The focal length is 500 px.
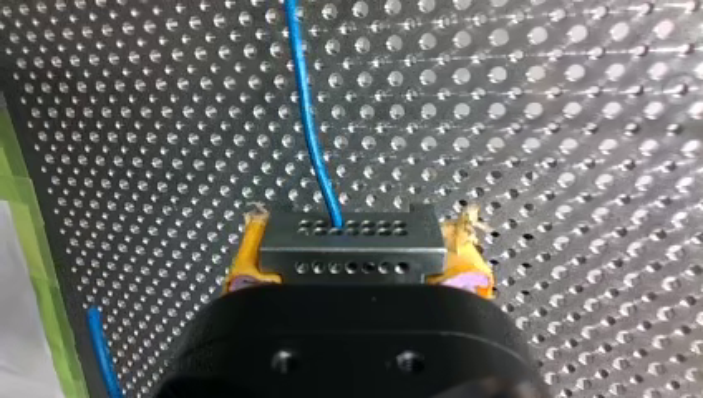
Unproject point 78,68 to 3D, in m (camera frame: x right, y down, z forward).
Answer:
(-0.214, -0.107, 0.394)

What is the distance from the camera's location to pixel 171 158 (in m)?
0.392

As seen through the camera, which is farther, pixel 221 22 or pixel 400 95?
pixel 221 22

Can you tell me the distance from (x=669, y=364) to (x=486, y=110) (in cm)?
19.3

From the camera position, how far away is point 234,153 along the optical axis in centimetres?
36.8

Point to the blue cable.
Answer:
(310, 116)

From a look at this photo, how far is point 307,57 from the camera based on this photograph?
0.321 m

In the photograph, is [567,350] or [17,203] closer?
[567,350]

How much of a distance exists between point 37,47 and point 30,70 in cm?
2.4

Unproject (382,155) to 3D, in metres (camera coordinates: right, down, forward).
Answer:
(0.021, -0.033, 0.327)

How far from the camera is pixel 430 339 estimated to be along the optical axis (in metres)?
0.077

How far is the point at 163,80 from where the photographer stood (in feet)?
1.220

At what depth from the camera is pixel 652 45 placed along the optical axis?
0.827 ft

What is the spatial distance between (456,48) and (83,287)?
420 millimetres

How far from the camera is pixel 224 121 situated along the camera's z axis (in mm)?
362

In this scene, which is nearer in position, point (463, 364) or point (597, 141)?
point (463, 364)

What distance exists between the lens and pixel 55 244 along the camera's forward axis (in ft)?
1.586

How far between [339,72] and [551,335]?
0.723 ft

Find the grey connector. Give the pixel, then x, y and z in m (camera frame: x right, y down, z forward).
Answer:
(349, 247), at (0.000, 0.010, 0.117)
